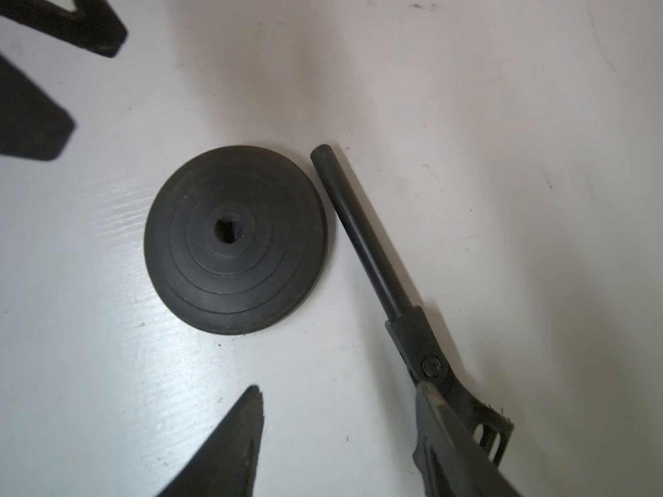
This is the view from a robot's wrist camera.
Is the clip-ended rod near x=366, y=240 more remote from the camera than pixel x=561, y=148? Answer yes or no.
no
